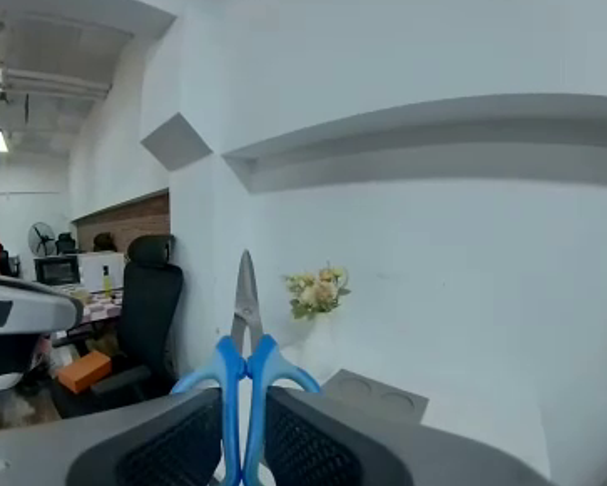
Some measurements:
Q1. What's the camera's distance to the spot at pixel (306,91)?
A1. 725mm

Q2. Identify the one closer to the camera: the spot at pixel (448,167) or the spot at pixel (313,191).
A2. The spot at pixel (448,167)

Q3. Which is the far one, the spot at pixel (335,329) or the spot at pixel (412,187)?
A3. The spot at pixel (335,329)

